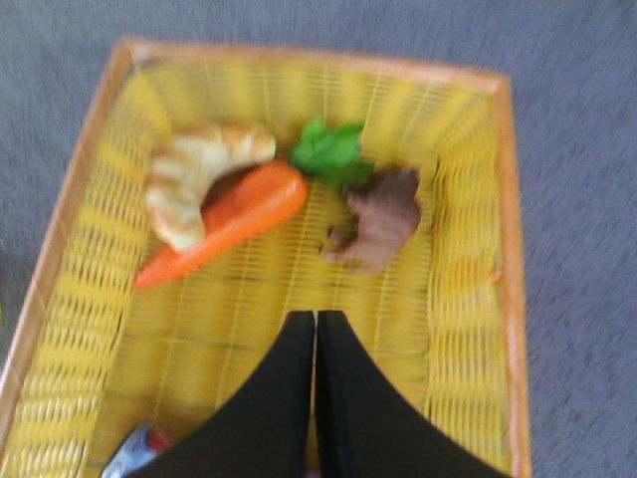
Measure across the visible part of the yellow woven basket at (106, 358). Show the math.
Real size ~ 29.9 cm
Opposite edges: (39, 258), (521, 257)
Apparent size = sqrt((521 - 39)**2 + (258 - 257)**2) = 482 px
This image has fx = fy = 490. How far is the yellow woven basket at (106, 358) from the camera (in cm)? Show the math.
Distance = focal length * real size / apparent size = 490 * 29.9 / 482 = 30.4 cm
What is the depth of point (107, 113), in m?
0.341
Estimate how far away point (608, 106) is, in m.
0.429
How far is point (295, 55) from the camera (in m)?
0.361
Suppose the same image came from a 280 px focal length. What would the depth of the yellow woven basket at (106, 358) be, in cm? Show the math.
Distance = focal length * real size / apparent size = 280 * 29.9 / 482 = 17.4 cm
